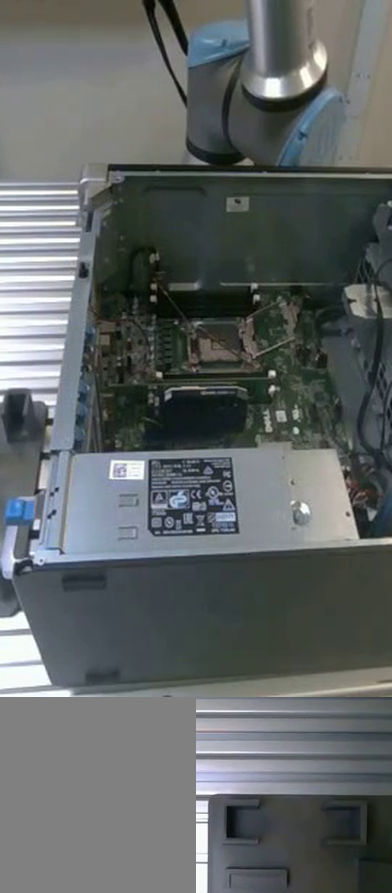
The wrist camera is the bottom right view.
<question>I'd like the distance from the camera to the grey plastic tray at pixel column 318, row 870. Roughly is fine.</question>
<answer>38 centimetres or so.</answer>
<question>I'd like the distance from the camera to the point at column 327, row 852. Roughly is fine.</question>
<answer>38 centimetres or so.</answer>
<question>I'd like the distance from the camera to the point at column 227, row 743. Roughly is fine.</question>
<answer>39 centimetres or so.</answer>
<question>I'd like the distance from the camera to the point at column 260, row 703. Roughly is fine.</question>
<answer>39 centimetres or so.</answer>
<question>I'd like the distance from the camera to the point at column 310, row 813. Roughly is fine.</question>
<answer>38 centimetres or so.</answer>
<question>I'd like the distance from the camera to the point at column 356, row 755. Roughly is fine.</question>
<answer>40 centimetres or so.</answer>
